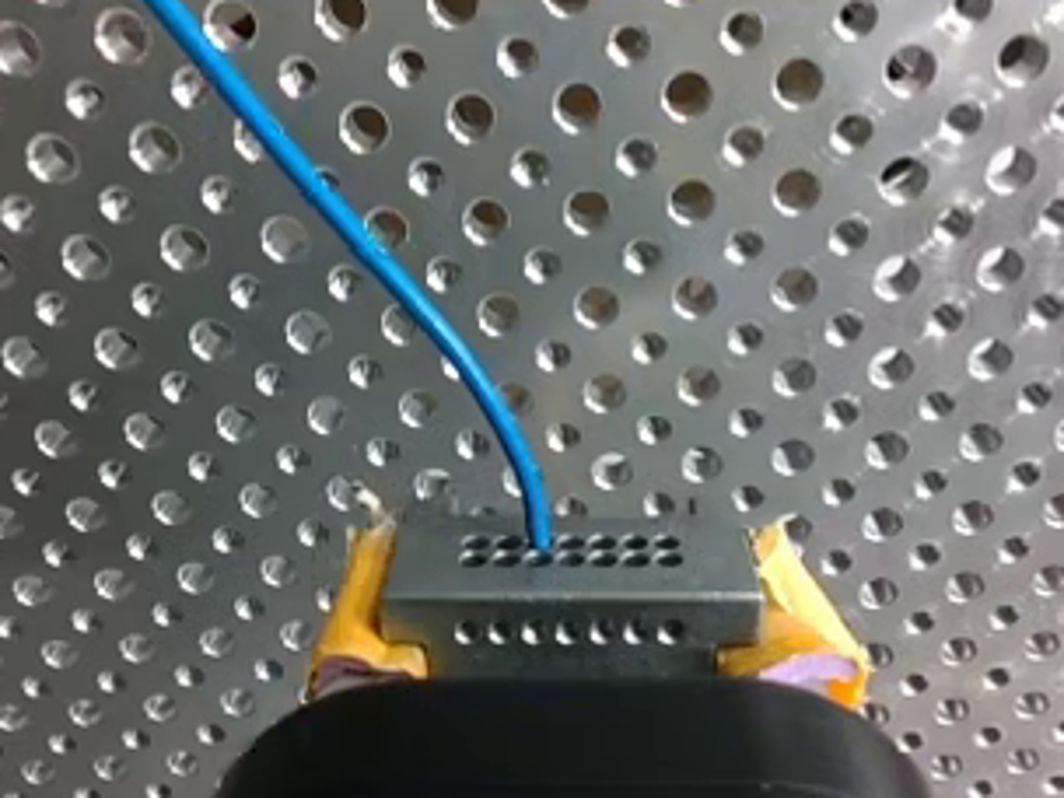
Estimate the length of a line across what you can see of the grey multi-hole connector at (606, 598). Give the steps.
Real size ≈ 4.3 cm
Edge pixels: (386, 595), (761, 601)
Apparent size = √((761 - 386)² + (601 - 595)²) = 375 px
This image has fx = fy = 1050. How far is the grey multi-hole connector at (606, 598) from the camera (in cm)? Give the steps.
Distance from the camera = focal length · real size / apparent size = 1050 · 4.3 / 375 = 12.0 cm
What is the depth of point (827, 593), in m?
0.252
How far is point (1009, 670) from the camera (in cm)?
26.4
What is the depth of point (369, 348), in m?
0.221
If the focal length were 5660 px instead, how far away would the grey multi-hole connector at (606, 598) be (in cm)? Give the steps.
Distance from the camera = focal length · real size / apparent size = 5660 · 4.3 / 375 = 64.9 cm
